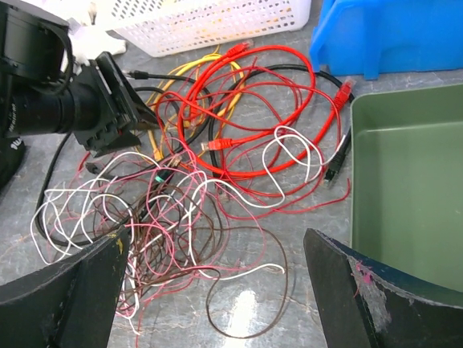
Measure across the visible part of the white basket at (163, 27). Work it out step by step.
Physical span ~ 28.5 cm
Opposite edges: (106, 28), (299, 28)
Apparent span = 299 - 106 = 193 px
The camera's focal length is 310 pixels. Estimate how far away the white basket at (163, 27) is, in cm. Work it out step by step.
Depth = focal length * physical span / apparent span = 310 * 28.5 / 193 = 45.8 cm
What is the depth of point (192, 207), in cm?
37.4
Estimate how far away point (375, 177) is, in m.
0.326
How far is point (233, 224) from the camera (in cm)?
36.9
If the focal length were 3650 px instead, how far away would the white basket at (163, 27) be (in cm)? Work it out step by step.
Depth = focal length * physical span / apparent span = 3650 * 28.5 / 193 = 539.0 cm
